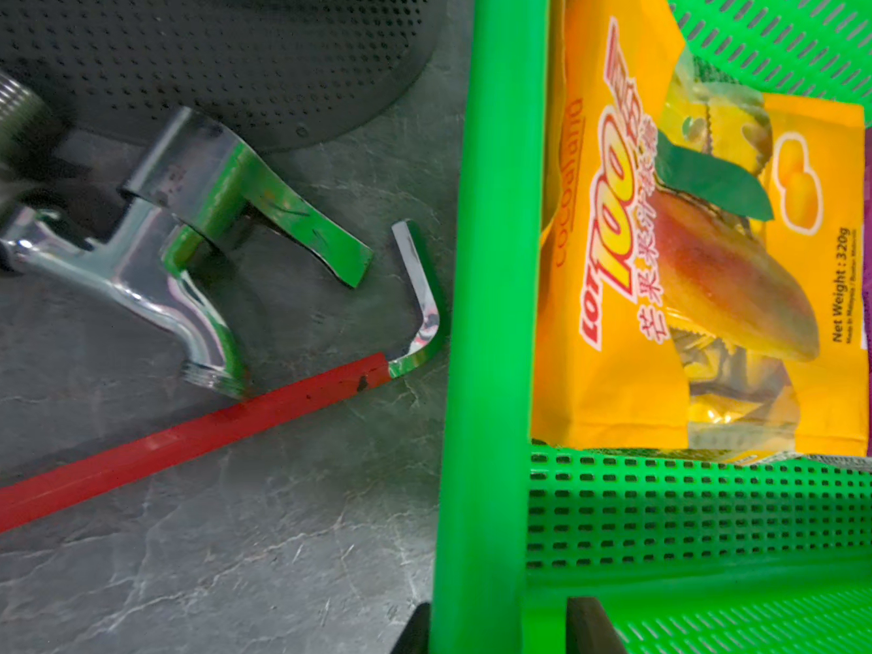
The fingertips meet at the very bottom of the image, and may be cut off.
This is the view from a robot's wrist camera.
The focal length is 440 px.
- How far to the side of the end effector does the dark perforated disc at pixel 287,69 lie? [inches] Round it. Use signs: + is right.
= -3
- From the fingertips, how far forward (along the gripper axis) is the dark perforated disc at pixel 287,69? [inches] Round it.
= 5
